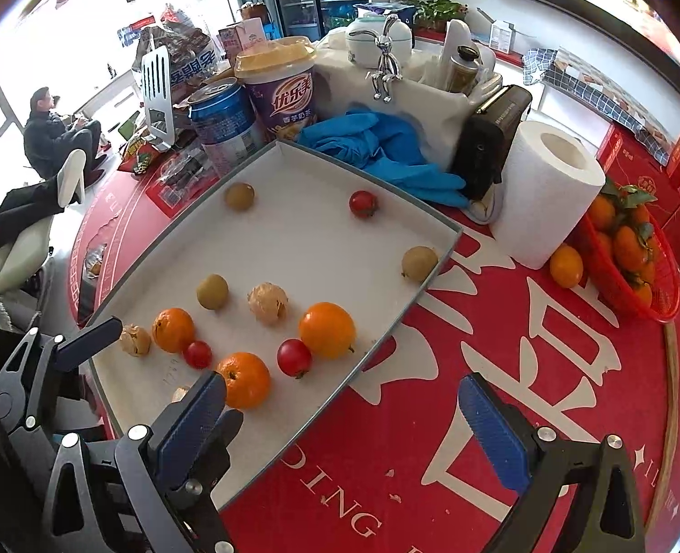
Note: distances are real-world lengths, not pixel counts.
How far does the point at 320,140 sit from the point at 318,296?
0.495 feet

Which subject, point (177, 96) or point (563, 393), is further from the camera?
point (177, 96)

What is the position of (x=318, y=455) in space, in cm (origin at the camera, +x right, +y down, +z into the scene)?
(-1.4, 11.1, 14.9)

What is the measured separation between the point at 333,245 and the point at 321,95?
16.7 centimetres

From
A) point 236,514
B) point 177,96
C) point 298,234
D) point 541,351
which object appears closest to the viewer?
point 236,514

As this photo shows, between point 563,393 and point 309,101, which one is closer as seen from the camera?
point 563,393

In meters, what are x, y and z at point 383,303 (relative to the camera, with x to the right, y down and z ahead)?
(0.030, 0.019, 0.193)

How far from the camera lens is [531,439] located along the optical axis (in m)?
0.057

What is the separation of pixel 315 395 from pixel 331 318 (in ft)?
0.172

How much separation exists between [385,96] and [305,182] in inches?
4.32

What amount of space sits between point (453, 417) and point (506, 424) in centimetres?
9.8

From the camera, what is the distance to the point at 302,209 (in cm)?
24.2

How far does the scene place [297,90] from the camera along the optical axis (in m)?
0.216

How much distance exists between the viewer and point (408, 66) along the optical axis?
18.1cm

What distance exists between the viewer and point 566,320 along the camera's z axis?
17.0cm

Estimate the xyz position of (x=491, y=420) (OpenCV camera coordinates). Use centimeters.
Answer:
(5.0, 4.7, 7.3)

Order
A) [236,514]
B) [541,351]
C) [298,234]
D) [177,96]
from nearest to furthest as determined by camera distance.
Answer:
[236,514]
[541,351]
[298,234]
[177,96]

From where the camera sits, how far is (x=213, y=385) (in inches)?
3.60

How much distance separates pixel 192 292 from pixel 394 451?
198mm

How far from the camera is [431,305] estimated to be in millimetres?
191

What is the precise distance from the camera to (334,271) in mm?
209

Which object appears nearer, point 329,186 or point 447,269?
point 447,269

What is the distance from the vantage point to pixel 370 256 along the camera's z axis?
0.696 ft
